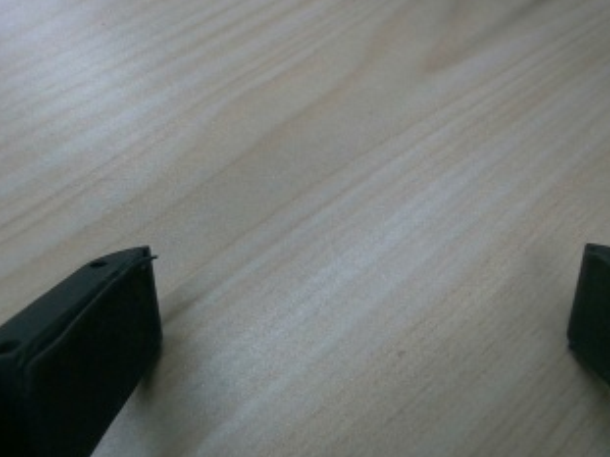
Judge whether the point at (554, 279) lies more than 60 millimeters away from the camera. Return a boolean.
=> true
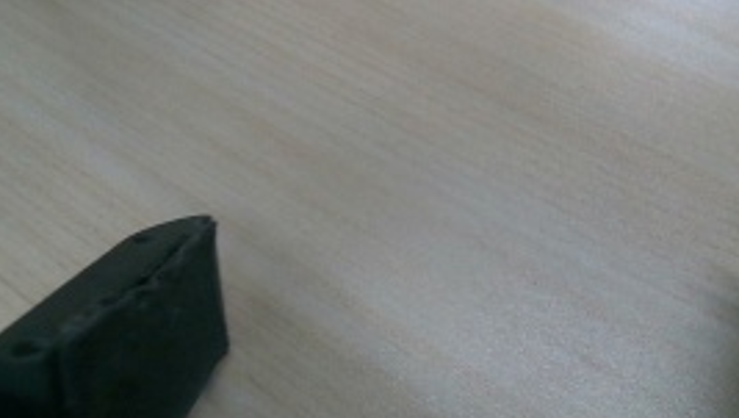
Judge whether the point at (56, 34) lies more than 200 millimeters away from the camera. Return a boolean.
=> false
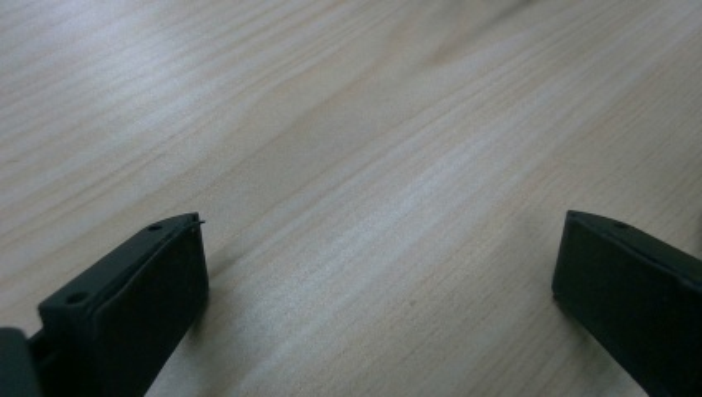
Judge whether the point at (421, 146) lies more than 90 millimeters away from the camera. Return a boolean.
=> true
